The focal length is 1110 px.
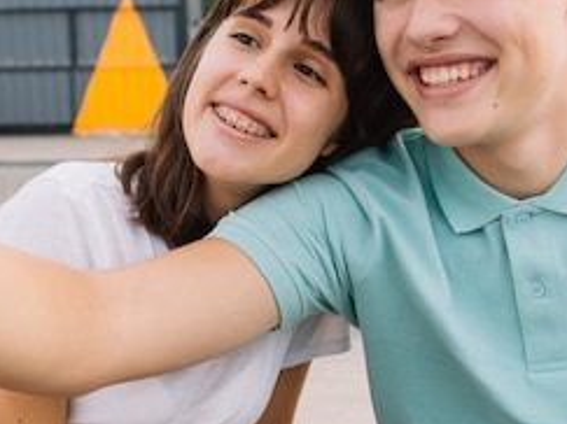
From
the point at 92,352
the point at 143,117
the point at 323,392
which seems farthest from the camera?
the point at 143,117

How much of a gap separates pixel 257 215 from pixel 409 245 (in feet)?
0.80

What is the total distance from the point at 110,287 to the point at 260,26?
21.8 inches

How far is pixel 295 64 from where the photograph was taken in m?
1.83

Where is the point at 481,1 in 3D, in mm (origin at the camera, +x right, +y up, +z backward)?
(303, 323, -1688)

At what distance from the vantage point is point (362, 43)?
1881 mm

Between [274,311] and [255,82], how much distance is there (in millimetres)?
371

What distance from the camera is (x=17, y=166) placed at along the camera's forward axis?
38.3ft

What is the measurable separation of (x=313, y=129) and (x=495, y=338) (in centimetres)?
45

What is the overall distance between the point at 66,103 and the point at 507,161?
560 inches

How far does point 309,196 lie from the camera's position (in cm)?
177

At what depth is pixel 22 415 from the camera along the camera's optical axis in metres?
1.55

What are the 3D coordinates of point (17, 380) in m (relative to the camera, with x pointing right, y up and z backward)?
(-0.33, -0.21, -1.38)

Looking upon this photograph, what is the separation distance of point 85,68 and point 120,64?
1.91 ft

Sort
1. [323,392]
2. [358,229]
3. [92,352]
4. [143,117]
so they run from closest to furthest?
[92,352], [358,229], [323,392], [143,117]

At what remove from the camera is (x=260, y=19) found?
1.85 meters

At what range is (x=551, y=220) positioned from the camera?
1737mm

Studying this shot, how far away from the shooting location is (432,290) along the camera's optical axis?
5.60 ft

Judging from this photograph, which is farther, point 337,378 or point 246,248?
point 337,378

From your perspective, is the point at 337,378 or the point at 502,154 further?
the point at 337,378

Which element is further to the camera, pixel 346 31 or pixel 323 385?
pixel 323 385

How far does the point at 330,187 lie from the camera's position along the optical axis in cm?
179

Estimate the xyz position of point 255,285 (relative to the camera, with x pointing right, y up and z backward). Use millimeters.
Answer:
(-42, -111, -1665)
